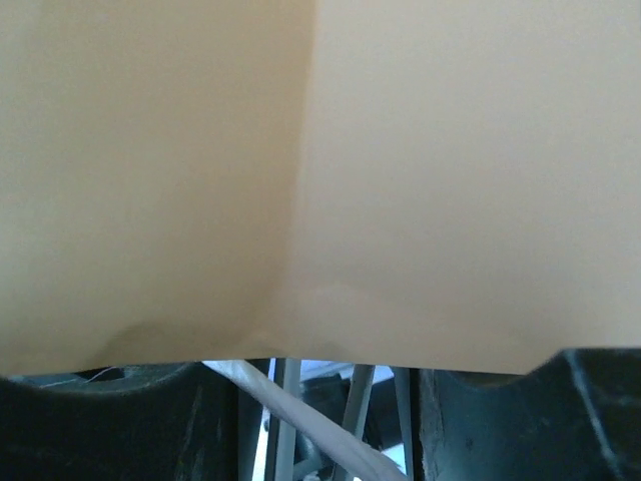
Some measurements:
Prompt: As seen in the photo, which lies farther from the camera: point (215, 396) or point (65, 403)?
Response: point (215, 396)

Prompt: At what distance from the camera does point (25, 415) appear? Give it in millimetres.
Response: approx. 40 mm

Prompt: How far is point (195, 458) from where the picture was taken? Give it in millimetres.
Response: approx. 71 mm

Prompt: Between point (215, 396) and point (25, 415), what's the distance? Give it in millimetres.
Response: approx. 43 mm

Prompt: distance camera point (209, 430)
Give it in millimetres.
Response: approx. 77 mm

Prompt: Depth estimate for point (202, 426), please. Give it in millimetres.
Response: approx. 74 mm

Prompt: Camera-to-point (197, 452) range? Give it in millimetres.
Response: approx. 71 mm

